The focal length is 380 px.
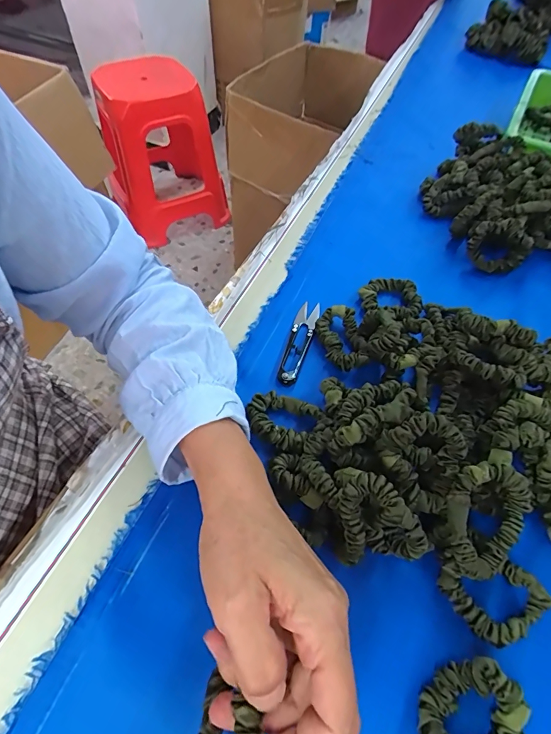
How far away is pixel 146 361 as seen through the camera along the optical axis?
0.900ft

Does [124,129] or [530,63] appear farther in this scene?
[124,129]

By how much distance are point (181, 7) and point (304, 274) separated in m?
1.59

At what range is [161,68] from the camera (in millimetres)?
1182

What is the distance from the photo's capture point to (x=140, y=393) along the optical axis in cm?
28.1

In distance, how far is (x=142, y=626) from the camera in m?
0.25

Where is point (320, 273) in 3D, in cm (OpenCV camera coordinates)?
(5.2, -10.8, 43.8)

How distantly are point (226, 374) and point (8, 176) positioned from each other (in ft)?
0.58

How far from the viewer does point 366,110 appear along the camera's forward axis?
0.64 metres

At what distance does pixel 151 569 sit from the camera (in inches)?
10.41

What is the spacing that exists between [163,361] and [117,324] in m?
0.07

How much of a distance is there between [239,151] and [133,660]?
1.02 metres

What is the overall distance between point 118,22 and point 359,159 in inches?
50.60

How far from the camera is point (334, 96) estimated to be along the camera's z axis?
1040 mm

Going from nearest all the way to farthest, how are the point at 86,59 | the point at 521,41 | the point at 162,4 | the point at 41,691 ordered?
1. the point at 41,691
2. the point at 521,41
3. the point at 162,4
4. the point at 86,59

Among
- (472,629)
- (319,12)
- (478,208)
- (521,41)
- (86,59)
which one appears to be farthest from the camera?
(319,12)

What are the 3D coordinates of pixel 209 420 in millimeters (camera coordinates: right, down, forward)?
(-43, 35, 249)

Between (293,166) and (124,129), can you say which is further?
(124,129)

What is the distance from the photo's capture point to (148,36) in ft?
4.28

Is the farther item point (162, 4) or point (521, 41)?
point (162, 4)

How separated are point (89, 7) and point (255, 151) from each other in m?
0.95

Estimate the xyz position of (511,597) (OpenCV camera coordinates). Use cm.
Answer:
(15.8, 15.5, 25.6)

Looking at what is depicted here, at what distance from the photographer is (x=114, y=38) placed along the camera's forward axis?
1309mm
